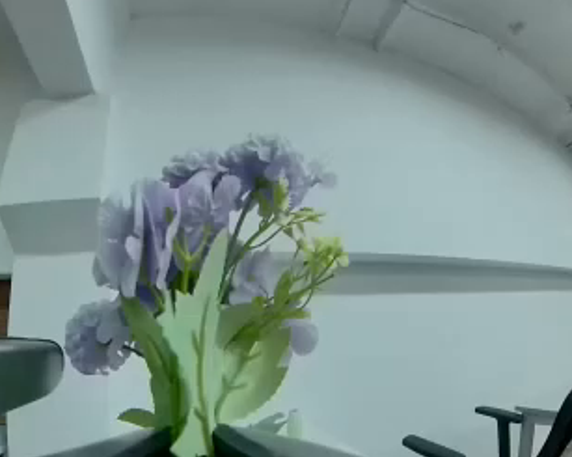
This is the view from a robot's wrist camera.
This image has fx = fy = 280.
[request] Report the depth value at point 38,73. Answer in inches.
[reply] About 31.2 in.
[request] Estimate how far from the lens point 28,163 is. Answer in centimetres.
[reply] Roughly 78.6 cm.
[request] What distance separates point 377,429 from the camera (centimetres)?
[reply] Around 108.5 cm.
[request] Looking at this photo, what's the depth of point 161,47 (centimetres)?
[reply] About 139.1 cm.
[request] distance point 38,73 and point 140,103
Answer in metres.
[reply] Best guess: 0.476 m.
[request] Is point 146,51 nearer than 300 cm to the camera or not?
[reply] Yep.
